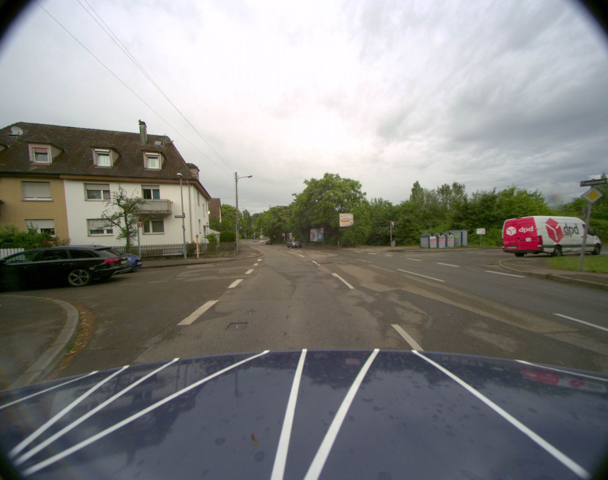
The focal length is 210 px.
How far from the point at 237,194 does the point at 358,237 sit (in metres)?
16.6

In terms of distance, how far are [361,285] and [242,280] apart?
16.1 feet

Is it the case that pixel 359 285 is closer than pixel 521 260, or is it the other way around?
pixel 359 285

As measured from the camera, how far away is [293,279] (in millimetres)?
8967

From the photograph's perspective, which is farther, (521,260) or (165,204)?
(165,204)

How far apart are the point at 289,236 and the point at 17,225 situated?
5329cm

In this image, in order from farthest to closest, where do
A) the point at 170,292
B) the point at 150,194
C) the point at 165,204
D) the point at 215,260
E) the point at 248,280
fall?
the point at 150,194, the point at 165,204, the point at 215,260, the point at 248,280, the point at 170,292

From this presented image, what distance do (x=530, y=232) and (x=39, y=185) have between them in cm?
3438

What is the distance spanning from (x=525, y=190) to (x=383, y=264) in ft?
85.7

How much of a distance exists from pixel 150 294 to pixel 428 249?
921 inches

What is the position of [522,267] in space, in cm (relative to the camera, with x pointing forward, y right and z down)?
(1003, 1021, 119)

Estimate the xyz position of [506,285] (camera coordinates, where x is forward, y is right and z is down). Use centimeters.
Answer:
(704, 663, 142)

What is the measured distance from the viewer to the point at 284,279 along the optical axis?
905 cm

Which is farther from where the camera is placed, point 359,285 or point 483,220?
point 483,220

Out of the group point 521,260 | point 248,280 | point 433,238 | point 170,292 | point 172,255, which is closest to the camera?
point 170,292

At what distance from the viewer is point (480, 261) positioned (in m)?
13.3

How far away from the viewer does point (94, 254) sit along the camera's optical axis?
815 centimetres

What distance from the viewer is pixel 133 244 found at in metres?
18.1

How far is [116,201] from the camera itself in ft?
48.6

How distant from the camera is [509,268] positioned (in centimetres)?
1036

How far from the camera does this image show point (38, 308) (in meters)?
5.28

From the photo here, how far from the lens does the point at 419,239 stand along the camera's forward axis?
100ft

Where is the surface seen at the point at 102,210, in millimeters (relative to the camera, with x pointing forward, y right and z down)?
(17416, -16538, -2593)
